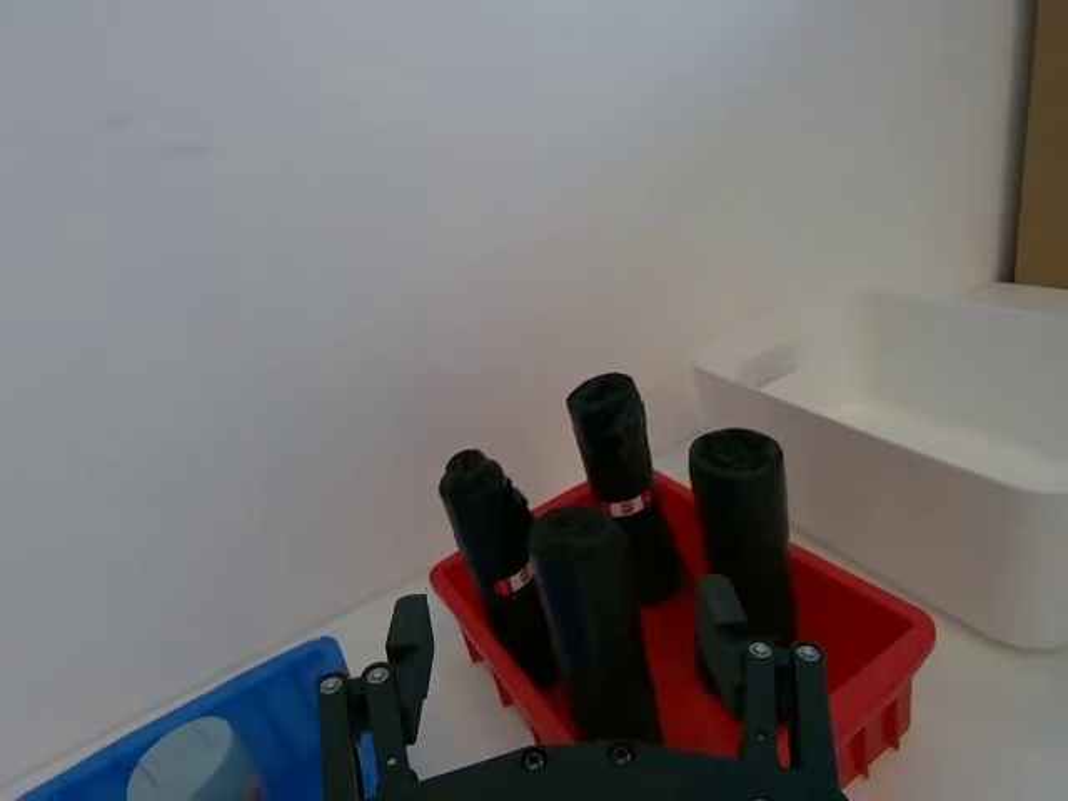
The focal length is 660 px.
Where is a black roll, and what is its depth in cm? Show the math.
Position in the image: (591, 604)
Opposite edges: (553, 637), (640, 619)
Size in pixels = √((640 − 553)² + (637 − 619)²) = 89 px
Real size ≈ 3.9 cm
Distance from the camera = focal length × real size / size in pixels = 660 × 3.9 / 89 = 28.9 cm
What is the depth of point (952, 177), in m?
0.737
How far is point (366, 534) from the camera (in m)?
0.514
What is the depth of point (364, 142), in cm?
44.0
